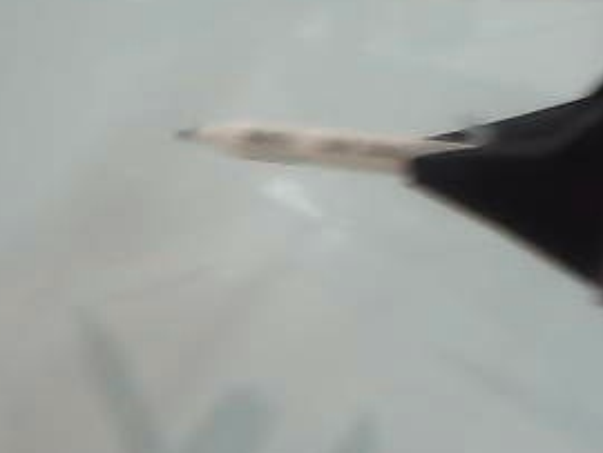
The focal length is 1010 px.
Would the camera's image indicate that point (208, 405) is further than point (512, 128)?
Yes

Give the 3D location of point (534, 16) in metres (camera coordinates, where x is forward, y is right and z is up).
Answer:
(0.600, 0.137, 0.124)

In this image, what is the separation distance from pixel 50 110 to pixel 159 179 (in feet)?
0.228

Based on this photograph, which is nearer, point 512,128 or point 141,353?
point 512,128

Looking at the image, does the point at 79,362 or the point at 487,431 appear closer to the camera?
the point at 79,362

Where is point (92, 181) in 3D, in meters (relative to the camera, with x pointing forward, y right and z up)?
(0.516, -0.108, 0.023)

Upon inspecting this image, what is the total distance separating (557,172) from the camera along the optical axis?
0.335 metres

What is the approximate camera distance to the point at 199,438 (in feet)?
1.914

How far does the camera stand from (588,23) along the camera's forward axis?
0.617m

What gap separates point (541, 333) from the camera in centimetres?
66.7

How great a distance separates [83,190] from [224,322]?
114 millimetres

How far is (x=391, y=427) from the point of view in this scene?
637 millimetres

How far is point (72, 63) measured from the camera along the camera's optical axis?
495 millimetres

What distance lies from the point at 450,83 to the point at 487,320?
15.5 cm

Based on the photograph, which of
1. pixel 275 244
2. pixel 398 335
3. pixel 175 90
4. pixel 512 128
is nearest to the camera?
pixel 512 128

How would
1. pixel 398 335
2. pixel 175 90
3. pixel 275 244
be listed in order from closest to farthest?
pixel 175 90, pixel 275 244, pixel 398 335

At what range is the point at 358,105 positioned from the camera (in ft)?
1.863

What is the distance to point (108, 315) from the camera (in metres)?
0.539

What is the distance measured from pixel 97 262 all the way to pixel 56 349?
2.00 inches

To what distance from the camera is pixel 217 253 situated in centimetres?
55.6

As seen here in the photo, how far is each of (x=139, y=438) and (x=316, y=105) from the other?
0.686 ft

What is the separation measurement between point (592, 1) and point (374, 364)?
0.834ft

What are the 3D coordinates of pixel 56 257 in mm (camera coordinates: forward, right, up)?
(519, -127, -16)
